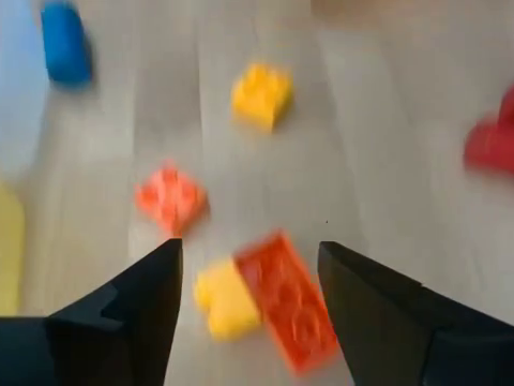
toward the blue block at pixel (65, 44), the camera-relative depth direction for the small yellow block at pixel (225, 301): farther
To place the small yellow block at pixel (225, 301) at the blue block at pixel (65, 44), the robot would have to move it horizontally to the left in the image.
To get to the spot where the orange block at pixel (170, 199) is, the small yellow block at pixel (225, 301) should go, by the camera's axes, 3.0 centimeters left, 4.8 centimeters up and 3.4 centimeters forward.
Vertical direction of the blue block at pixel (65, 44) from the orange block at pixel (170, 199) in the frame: up
